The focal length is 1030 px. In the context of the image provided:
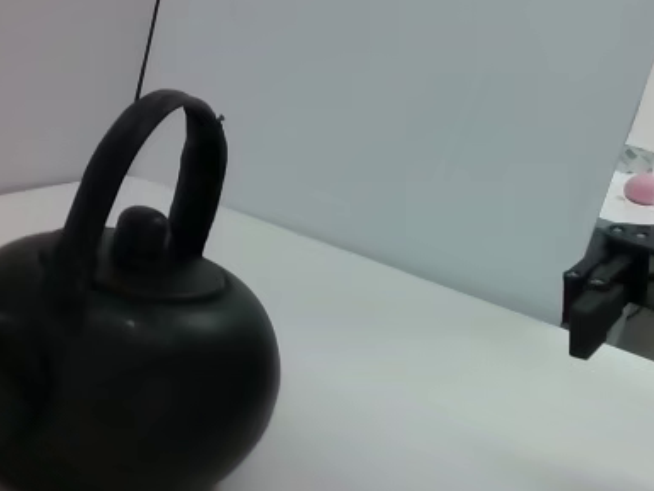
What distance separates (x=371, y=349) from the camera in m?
0.653

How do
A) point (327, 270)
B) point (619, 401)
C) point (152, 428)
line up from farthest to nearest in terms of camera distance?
1. point (327, 270)
2. point (619, 401)
3. point (152, 428)

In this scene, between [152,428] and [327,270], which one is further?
[327,270]

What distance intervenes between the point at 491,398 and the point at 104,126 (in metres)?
0.422

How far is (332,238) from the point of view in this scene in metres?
0.874

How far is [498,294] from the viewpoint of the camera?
0.833 meters

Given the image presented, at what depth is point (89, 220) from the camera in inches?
14.78

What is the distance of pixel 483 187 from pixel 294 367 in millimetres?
295

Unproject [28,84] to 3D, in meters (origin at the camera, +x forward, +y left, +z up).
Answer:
(0.751, 0.209, 0.113)

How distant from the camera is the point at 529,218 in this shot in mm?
813

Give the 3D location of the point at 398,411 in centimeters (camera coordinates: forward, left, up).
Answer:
(56.5, -3.9, -9.2)

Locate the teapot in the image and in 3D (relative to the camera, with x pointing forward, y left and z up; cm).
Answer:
(109, 364), at (37.2, 7.7, -4.2)

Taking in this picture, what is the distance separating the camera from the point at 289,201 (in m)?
0.879

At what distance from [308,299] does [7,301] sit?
13.69 inches

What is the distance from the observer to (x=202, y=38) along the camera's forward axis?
87.5 centimetres

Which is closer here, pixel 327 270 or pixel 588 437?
pixel 588 437

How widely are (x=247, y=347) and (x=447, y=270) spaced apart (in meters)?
0.458

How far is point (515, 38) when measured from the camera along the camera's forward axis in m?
0.789
